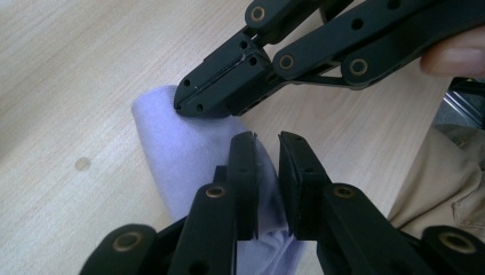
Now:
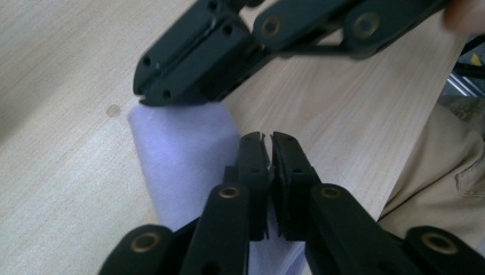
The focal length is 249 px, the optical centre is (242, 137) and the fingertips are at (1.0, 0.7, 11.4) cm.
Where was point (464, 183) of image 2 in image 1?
[461, 212]
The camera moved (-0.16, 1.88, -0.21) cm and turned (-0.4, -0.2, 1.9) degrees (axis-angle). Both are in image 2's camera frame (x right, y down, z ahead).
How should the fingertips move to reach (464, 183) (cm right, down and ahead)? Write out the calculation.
Match in image 1: (461, 212)
Lens distortion: small
Corrected for the turn = (461, 212) rotated by (0.4, 0.2, -1.9) degrees = (464, 203)
Parallax in y = 203 - 183 = 20 px
Pixels from centre = 203 - 137 = 66 px
Depth = (focal length × move down - pixels from centre × move ahead) / parallax = (249 × 1.88 - 66 × (-0.21)) / 20 = (468.12 - (-13.86)) / 20 = 481.98 / 20 = 24.1 cm
Right of the camera ≈ 21.7 cm
Down from the camera ≈ 4.5 cm
From the fingertips = (right, down, depth) - fingertips = (21.7, 4.5, 24.1) - (1.0, 0.7, 11.4) = (20.7, 3.8, 12.7) cm
If I closed now, would that point be between the fingertips? no
